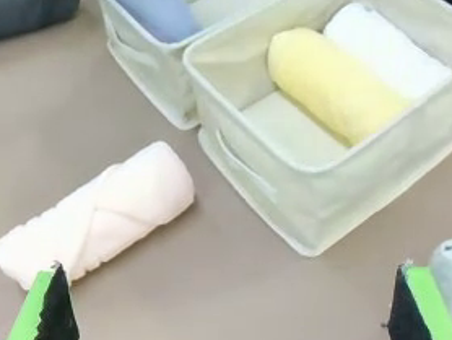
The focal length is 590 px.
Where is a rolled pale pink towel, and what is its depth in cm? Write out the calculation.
Position in the image: (96, 210)
Edge pixels: (8, 278), (184, 166)
Apparent size = sqrt((184 - 8)^2 + (278 - 166)^2) = 209 px
Actual size ≈ 21.8 cm
Depth = focal length * actual size / apparent size = 590 * 21.8 / 209 = 61.5 cm
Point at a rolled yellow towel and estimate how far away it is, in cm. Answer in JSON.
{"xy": [330, 87], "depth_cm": 66.5}
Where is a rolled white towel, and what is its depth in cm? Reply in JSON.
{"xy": [391, 49], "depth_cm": 68.2}
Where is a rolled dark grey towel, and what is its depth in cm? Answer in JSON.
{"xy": [13, 8], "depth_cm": 85.4}
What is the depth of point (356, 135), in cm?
64.2
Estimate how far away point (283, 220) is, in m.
0.602
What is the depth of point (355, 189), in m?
0.563
